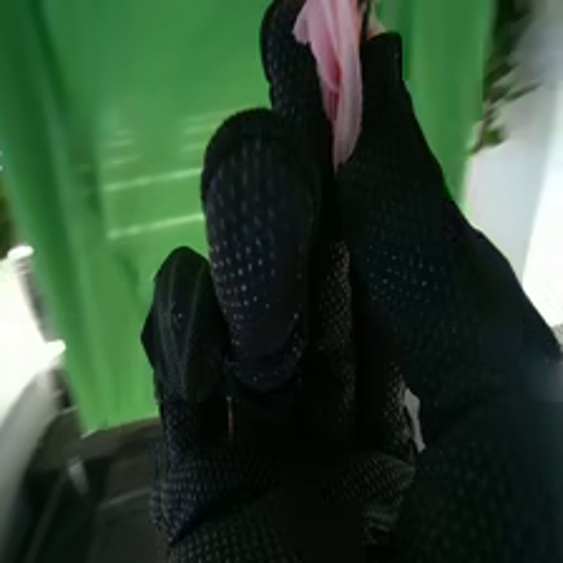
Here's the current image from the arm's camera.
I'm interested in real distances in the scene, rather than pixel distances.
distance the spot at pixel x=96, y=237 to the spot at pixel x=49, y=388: 2.29 meters
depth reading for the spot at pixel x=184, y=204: 1.13 meters
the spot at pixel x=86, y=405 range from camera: 1.32 meters
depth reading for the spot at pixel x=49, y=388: 2.73 meters
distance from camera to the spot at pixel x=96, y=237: 1.16 meters
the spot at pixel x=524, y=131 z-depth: 2.29 meters
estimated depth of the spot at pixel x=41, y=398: 2.64 meters
